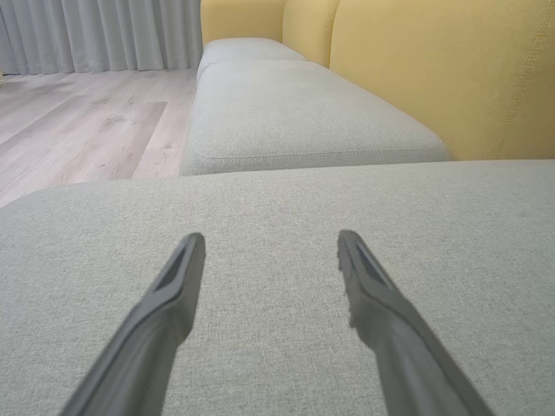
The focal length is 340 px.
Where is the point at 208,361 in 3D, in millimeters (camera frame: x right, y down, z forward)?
(-45, 101, 217)

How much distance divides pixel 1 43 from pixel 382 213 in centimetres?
424.8

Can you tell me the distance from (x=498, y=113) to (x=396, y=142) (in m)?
0.196

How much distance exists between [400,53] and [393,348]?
106.0 centimetres

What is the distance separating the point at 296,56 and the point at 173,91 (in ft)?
3.984

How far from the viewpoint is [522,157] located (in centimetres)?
66.7

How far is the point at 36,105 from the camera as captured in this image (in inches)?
88.85

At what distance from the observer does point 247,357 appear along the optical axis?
0.221 meters

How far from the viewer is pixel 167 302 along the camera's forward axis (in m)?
0.077

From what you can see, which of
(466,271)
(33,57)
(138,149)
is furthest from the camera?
(33,57)

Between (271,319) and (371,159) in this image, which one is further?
(371,159)

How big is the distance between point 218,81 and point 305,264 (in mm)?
961

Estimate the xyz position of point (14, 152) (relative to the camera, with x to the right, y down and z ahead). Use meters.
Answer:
(-1.218, -0.259, 1.504)

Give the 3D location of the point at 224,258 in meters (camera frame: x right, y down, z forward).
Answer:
(-0.048, 0.045, 0.301)

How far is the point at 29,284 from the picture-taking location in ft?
0.911

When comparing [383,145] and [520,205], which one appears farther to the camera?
[383,145]

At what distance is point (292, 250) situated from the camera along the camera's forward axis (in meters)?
0.310

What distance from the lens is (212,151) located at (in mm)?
644

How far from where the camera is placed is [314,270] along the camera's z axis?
287mm

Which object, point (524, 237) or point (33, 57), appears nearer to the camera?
point (524, 237)

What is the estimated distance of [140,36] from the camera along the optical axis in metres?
3.321

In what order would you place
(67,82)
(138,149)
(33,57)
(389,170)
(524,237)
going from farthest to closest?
(33,57)
(67,82)
(138,149)
(389,170)
(524,237)

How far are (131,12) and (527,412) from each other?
3942 millimetres
